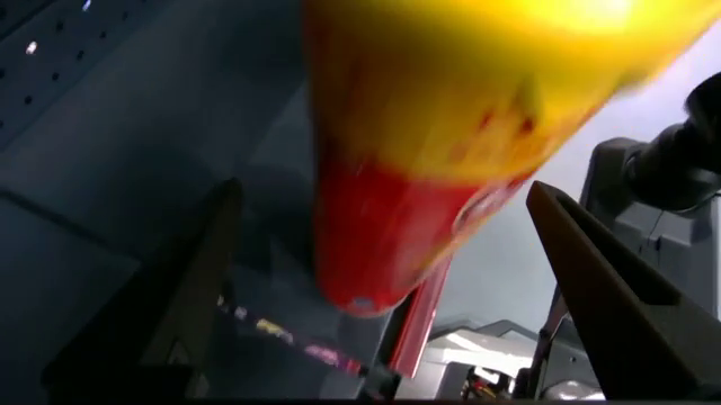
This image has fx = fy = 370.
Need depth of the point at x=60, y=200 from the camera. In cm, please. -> The camera is 24.5 centimetres from the point at x=60, y=200.
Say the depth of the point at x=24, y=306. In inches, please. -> Maybe 8.5 inches.
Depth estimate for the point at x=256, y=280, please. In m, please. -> The point at x=256, y=280 sits about 0.234 metres away.
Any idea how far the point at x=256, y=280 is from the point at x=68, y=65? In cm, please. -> It's about 22.2 centimetres.
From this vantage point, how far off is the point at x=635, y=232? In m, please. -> Depth: 0.431 metres.
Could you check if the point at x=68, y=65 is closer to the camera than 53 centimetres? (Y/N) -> Y
